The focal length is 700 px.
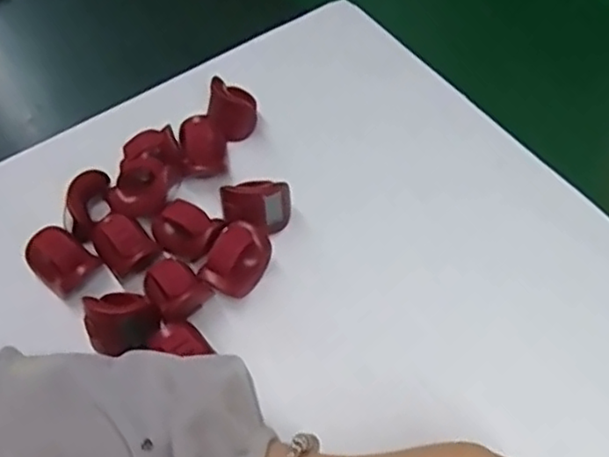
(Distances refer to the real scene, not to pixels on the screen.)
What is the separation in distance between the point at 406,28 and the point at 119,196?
784 millimetres

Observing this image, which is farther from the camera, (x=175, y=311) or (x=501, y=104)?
(x=501, y=104)

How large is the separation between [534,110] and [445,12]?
29.3 centimetres

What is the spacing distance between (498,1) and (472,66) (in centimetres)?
11.4

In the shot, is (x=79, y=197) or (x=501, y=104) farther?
(x=501, y=104)

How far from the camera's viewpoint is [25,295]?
0.553 meters

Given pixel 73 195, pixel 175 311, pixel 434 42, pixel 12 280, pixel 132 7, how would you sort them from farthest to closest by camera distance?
pixel 434 42 > pixel 132 7 > pixel 12 280 > pixel 73 195 > pixel 175 311

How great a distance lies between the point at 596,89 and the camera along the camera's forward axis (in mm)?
1282

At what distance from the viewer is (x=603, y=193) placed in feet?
4.466

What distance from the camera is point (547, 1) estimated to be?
116.8 centimetres

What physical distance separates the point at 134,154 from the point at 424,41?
2.651ft

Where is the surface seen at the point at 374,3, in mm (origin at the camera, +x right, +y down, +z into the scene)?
(99, -320, 994)

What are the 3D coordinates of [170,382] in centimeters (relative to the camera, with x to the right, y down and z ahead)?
(-5.6, 6.4, 28.6)

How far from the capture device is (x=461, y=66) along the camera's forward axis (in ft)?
3.899

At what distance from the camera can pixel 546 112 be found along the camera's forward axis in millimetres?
1289

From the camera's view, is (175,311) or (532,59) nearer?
(175,311)

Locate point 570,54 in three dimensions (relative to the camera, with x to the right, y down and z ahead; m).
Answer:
(0.464, -0.305, 1.241)

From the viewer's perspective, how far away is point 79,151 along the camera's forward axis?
47.7cm

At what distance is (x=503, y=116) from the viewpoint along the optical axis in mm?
1275

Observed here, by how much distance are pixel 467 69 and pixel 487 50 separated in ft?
0.143

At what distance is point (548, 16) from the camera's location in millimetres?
1186

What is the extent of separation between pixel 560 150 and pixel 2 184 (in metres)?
1.108

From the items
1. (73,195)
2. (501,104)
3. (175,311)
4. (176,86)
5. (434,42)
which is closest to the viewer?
(175,311)
